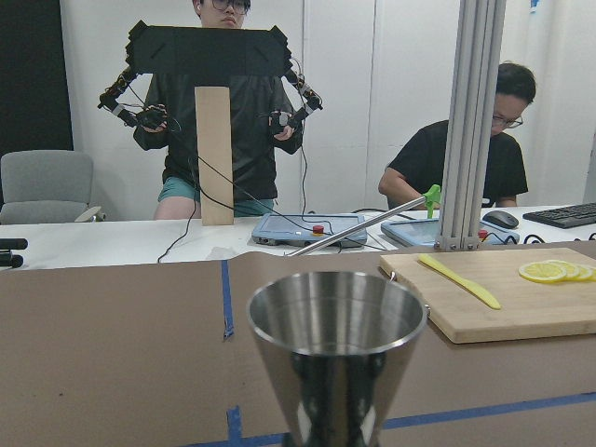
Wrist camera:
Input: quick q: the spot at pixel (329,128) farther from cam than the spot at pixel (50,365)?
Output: Yes.
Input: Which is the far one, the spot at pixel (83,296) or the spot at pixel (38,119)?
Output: The spot at pixel (38,119).
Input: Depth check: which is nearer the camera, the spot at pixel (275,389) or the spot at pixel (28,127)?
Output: The spot at pixel (275,389).
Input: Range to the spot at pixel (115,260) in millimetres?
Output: 995 millimeters.
